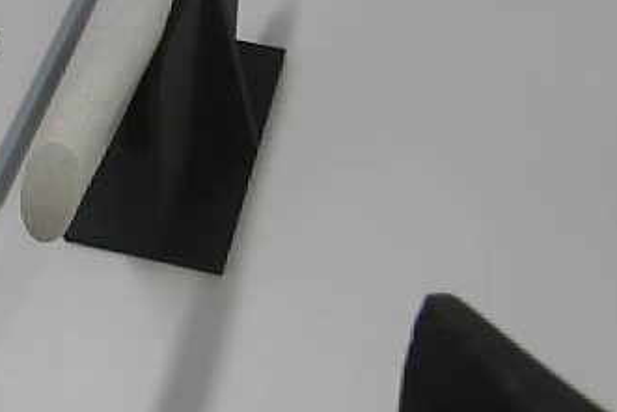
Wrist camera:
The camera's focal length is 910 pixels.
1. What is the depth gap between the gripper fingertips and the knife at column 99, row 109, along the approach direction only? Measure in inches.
Around 6.7 in forward.
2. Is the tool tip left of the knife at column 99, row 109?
No
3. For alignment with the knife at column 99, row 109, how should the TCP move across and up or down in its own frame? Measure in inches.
Move the gripper 0.8 in left and 0.9 in down.
